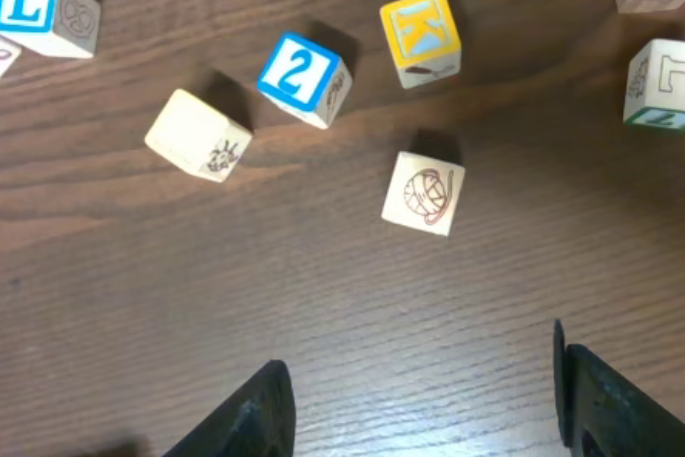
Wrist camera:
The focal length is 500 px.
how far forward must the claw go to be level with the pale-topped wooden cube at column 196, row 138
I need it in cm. 14.6
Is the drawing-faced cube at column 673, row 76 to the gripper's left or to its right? right
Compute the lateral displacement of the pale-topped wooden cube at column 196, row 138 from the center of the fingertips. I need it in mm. left by 98
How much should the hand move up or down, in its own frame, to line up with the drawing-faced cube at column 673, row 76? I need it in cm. up by 3.7
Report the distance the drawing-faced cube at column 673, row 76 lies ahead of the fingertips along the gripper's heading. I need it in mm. 149
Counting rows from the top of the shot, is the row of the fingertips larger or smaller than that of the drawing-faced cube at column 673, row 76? larger
